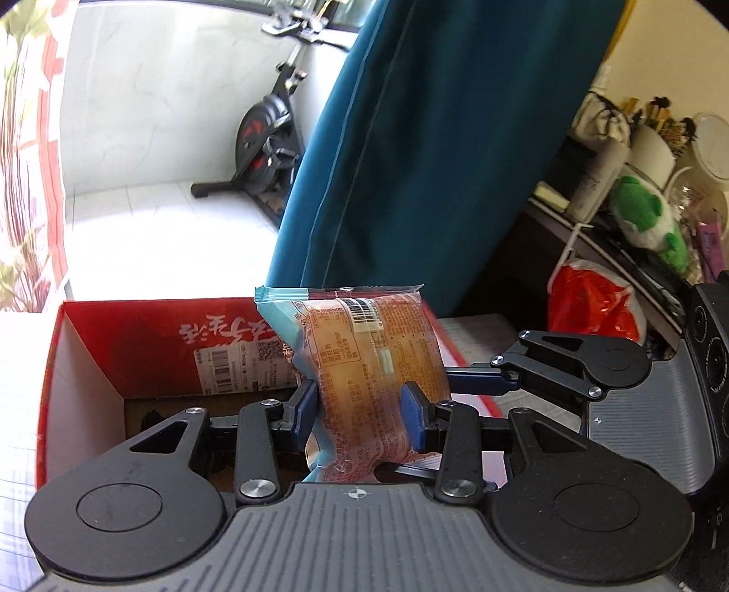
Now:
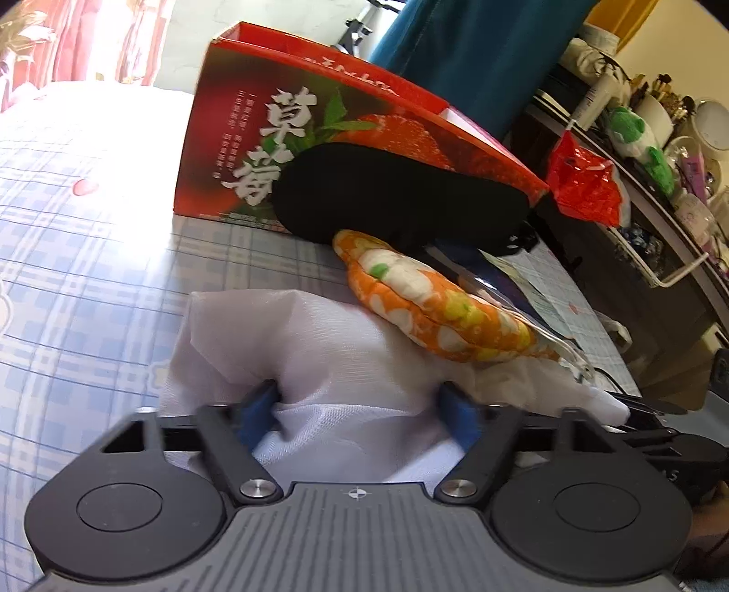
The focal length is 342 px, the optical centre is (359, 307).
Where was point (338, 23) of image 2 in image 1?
[269, 69]
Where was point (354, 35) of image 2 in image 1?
[288, 83]
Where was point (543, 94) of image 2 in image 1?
[539, 189]
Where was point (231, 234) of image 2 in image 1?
out of view
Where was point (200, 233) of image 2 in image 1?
out of view
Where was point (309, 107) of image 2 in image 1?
out of view
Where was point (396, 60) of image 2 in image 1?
[330, 207]
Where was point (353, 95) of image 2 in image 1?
out of view
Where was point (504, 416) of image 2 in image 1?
on the gripper
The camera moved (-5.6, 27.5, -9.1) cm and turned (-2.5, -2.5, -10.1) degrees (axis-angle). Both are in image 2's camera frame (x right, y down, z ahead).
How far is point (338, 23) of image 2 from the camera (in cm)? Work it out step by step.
Same point in image 1: (269, 69)
Lens distortion: too large to triangulate
Estimated depth: about 151.9 cm
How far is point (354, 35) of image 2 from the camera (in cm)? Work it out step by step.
Same point in image 1: (288, 83)
Lens distortion: too large to triangulate
Estimated depth: about 129.3 cm
